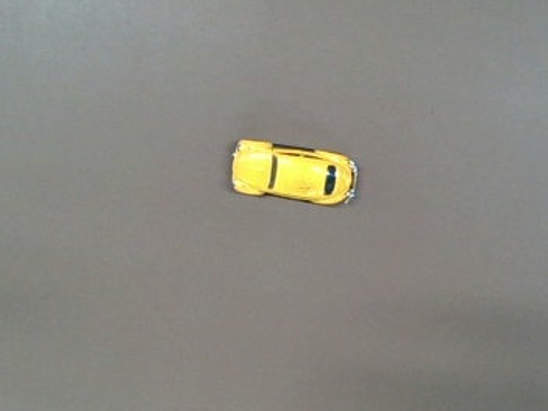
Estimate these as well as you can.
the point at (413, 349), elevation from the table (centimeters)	0.0
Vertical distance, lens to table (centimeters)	55.3
